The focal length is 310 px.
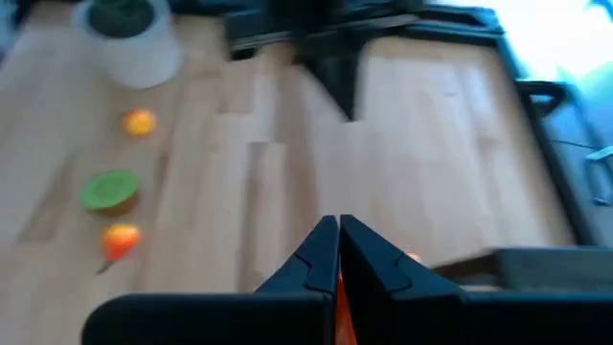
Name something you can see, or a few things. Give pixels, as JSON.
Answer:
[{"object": "orange-red fruit", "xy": [337, 306]}]

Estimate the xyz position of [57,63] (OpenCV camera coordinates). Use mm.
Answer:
(-337, -144, 405)

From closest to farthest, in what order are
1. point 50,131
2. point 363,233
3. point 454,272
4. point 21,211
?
point 363,233
point 454,272
point 21,211
point 50,131

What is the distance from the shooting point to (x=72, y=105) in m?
0.380

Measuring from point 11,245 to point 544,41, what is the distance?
2.661 feet

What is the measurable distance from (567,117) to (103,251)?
632mm

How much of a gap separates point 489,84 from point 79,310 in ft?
1.980

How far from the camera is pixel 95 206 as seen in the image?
0.296 meters

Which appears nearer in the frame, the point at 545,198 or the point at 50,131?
the point at 50,131

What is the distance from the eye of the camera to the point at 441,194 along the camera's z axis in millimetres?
389

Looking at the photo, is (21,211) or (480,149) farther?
(480,149)

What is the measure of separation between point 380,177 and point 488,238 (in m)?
0.145

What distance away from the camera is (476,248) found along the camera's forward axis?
1.181 ft

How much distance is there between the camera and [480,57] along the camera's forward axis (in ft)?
1.704

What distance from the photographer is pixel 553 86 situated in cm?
46.6

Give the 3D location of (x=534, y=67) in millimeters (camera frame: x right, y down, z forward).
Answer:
(362, -172, 501)

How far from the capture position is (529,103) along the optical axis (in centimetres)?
47.0

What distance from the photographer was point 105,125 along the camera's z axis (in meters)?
0.373
